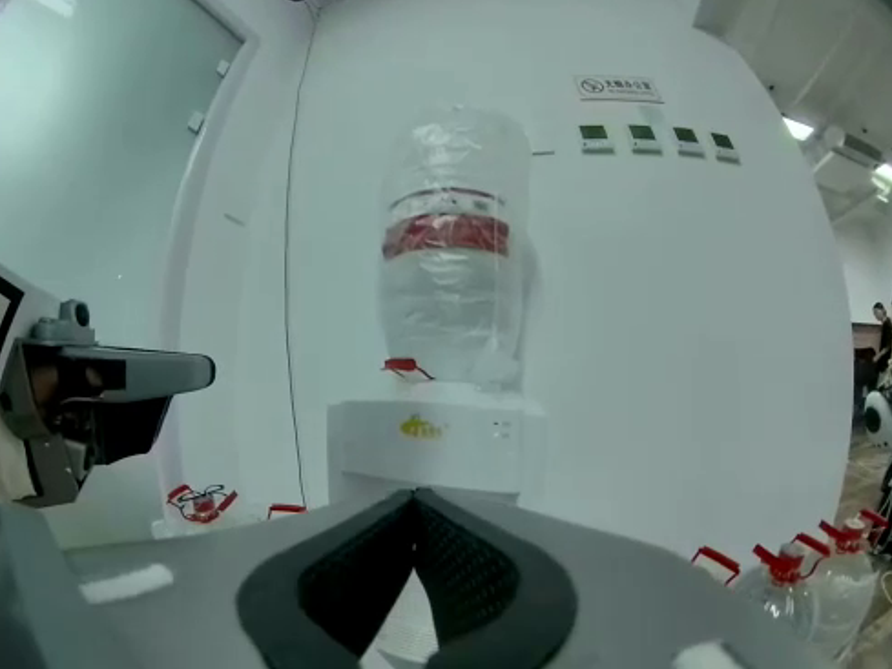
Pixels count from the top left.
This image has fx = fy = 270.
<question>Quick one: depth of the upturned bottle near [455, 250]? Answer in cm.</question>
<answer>39</answer>
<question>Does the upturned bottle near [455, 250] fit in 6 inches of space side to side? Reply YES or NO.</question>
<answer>NO.</answer>
